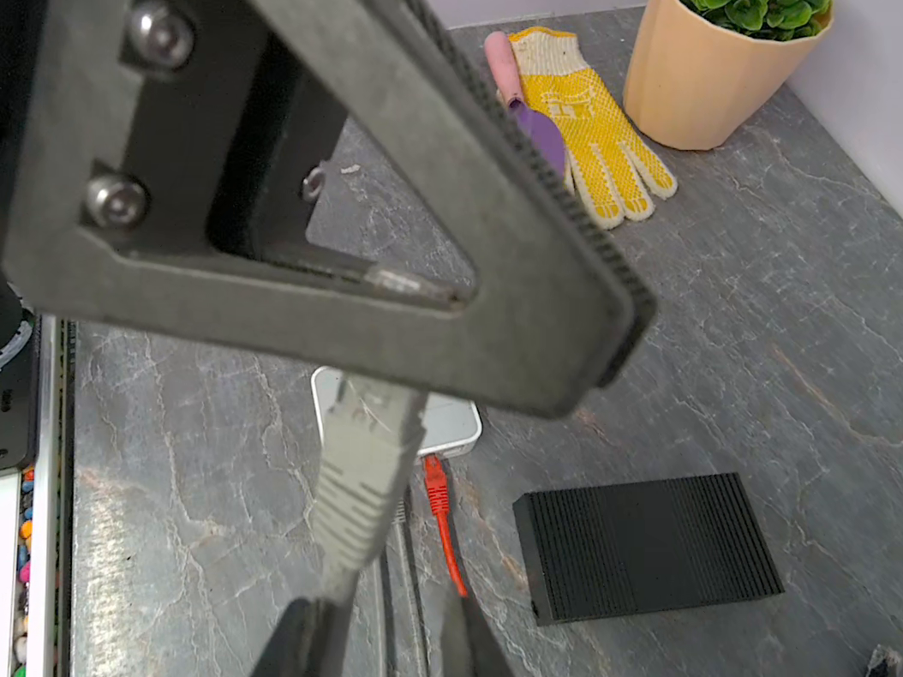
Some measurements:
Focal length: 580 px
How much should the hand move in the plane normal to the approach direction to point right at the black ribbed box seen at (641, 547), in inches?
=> right 6.2 in; down 7.3 in
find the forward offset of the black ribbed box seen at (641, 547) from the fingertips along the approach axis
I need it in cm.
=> approx. 17.9 cm
